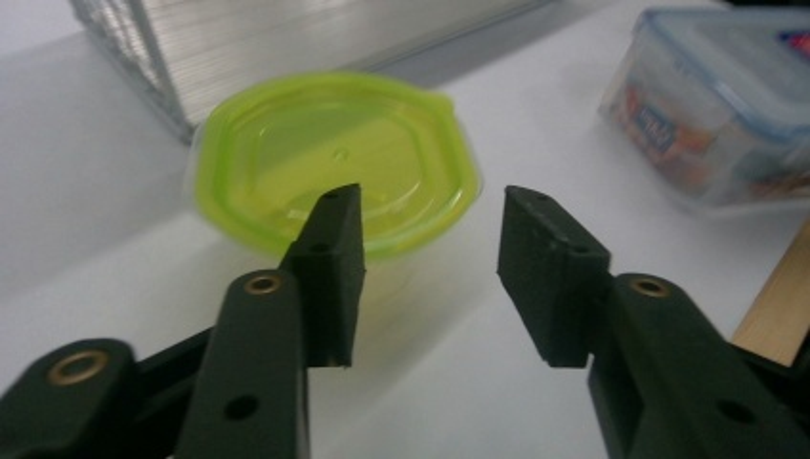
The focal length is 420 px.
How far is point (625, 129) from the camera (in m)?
0.29
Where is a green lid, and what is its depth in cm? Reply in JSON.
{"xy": [316, 132], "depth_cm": 18.7}
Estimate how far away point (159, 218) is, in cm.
20.5
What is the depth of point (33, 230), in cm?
19.3
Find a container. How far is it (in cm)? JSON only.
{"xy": [707, 100], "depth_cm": 21.9}
